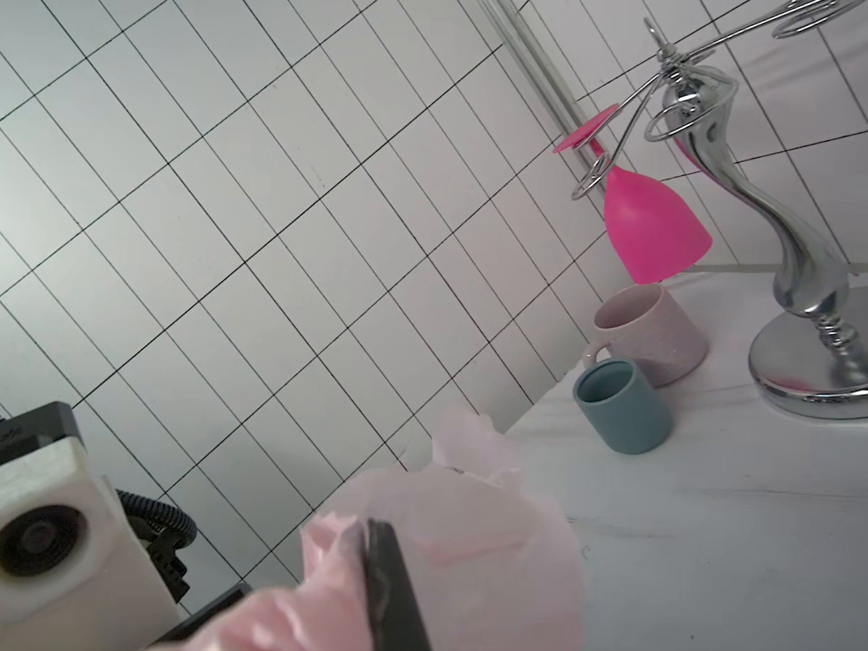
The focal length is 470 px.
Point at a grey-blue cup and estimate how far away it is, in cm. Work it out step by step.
Location: (621, 405)
Endpoints: (594, 427), (652, 386)
Apparent size = √((652 − 594)² + (427 − 386)²) = 71 px
Actual size ≈ 7.2 cm
Depth = focal length × actual size / apparent size = 470 × 7.2 / 71 = 47.7 cm
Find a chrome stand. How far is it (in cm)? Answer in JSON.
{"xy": [831, 370], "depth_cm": 41.3}
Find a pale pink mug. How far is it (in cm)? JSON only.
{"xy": [644, 329], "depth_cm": 54.7}
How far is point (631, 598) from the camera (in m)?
0.396
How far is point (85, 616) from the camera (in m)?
0.138
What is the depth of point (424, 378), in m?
0.730
